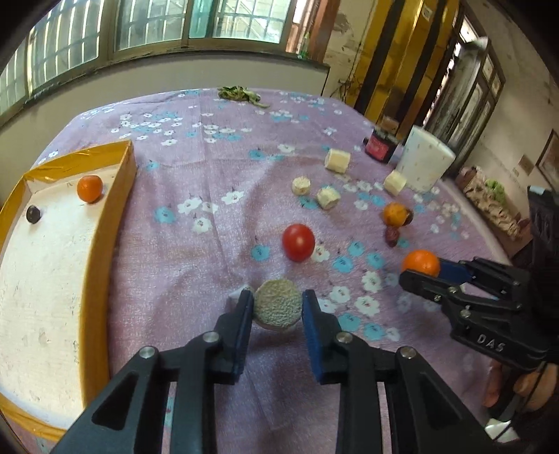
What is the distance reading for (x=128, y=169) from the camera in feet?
0.64

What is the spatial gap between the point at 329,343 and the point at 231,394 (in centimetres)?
8.9

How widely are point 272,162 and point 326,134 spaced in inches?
7.77

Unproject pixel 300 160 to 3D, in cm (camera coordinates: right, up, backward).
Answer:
(3.7, 11.9, -30.0)

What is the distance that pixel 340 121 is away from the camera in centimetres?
48.5

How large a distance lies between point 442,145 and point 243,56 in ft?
3.74

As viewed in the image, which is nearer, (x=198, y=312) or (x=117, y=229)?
(x=198, y=312)

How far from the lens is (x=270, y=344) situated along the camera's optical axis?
142 mm

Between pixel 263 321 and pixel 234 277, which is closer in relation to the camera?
pixel 263 321

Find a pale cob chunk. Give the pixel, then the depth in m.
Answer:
(277, 308), 0.116 m

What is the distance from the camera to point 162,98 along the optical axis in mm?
414

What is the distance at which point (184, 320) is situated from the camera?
14.0 cm

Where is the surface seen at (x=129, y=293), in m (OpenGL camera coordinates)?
(-0.117, -0.043, -0.139)

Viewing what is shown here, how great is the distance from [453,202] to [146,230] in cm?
55.3

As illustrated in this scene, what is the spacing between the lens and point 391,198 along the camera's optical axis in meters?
0.30

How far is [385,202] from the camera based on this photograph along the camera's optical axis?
0.944 feet

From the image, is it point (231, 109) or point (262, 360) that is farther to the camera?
point (231, 109)

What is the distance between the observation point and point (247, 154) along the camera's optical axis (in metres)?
0.29

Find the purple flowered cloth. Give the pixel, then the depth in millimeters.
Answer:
[196, 167], 249 millimeters
